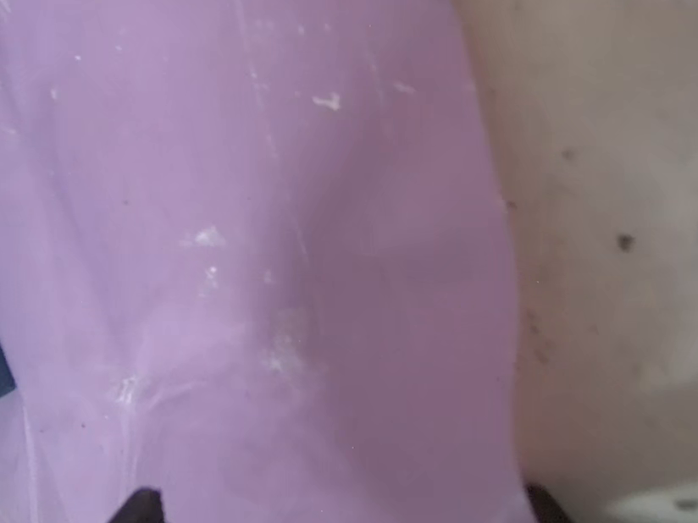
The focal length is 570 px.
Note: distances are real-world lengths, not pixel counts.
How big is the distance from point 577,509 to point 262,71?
84 millimetres

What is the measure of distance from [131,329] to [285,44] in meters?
0.086

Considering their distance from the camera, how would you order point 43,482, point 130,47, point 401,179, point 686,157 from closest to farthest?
1. point 686,157
2. point 401,179
3. point 130,47
4. point 43,482

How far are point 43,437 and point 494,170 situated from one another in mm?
198

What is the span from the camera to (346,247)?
0.099m

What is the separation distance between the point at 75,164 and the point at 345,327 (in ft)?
0.255

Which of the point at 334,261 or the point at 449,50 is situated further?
the point at 334,261

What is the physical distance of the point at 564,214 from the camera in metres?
0.079

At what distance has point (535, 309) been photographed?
0.086 m

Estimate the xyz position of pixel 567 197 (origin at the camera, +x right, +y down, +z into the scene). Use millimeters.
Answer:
(30, -8, 78)

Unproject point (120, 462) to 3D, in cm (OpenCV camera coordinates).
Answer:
(-6.9, 5.6, 17.8)

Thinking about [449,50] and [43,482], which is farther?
[43,482]

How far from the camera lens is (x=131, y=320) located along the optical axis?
0.469 ft

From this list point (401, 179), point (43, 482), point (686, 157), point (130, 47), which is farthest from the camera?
point (43, 482)

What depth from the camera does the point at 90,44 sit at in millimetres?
116

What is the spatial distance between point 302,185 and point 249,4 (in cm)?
3.0

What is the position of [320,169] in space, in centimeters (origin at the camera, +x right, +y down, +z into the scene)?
(-0.5, -1.5, 9.5)

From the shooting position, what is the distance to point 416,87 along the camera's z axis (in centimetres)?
8.2

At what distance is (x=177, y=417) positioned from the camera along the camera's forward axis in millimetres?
146

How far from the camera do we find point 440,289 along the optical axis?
0.093 meters

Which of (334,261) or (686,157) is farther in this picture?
(334,261)

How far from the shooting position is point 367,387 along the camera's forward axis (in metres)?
0.109

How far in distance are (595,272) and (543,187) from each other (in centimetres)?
1.3
